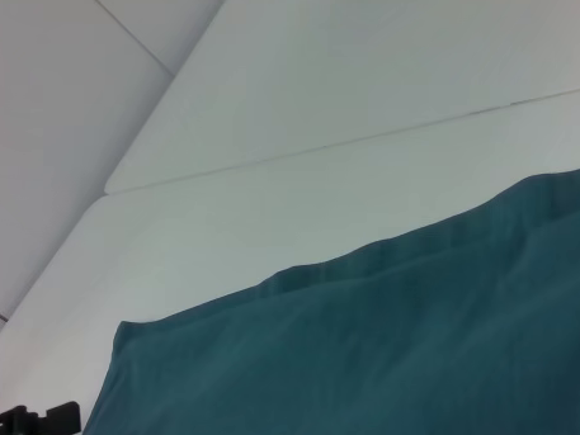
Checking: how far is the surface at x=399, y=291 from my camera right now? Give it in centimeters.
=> 43 cm.
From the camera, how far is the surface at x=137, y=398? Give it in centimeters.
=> 55 cm.
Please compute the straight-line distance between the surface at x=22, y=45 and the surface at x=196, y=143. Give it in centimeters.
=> 28 cm.
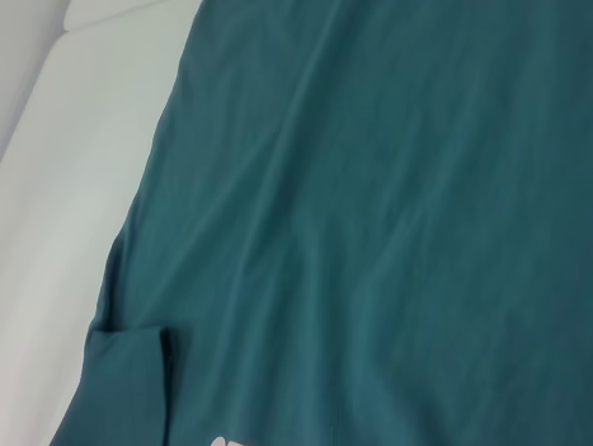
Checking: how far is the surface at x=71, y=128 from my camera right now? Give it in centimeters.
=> 72 cm.
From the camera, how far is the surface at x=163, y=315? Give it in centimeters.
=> 48 cm.
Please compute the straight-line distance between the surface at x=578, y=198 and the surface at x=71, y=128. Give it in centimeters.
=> 53 cm.
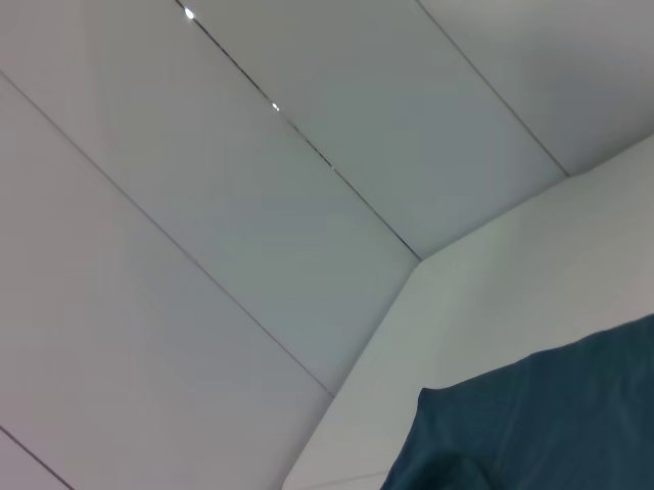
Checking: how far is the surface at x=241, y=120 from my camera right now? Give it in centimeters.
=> 127 cm.
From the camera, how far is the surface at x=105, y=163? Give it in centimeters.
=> 108 cm.
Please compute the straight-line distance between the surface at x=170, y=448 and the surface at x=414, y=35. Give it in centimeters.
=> 78 cm.
